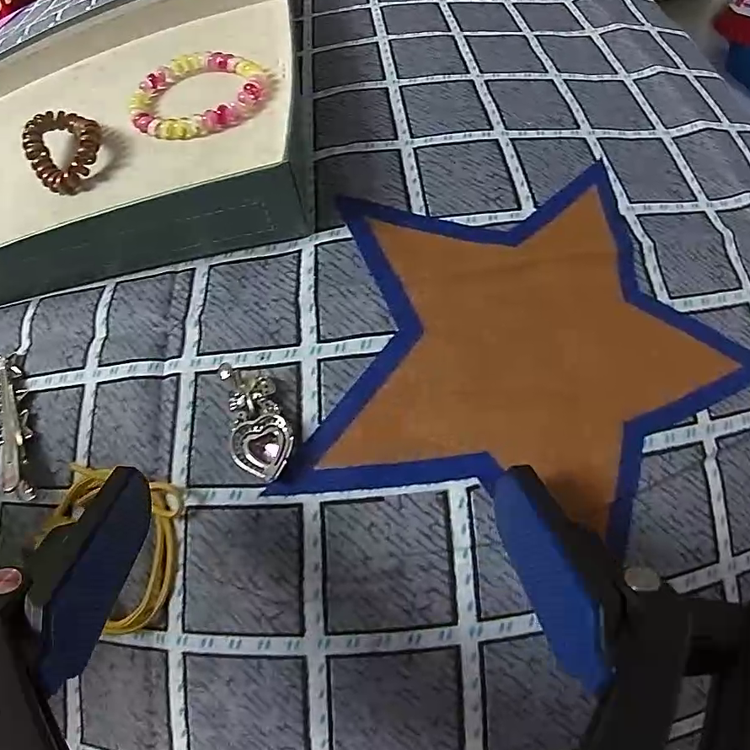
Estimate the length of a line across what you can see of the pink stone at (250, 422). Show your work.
Actual size ≈ 1.7 cm
Endpoints: (230, 426), (287, 416)
Apparent size = √((287 - 230)² + (426 - 416)²) = 58 px
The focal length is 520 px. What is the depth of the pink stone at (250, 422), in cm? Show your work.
Depth = focal length × actual size / apparent size = 520 × 1.7 / 58 = 15.2 cm
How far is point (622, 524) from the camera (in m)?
0.116
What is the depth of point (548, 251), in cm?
15.9
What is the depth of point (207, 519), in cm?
13.9
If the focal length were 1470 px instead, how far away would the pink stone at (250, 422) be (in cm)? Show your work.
Depth = focal length × actual size / apparent size = 1470 × 1.7 / 58 = 43.1 cm
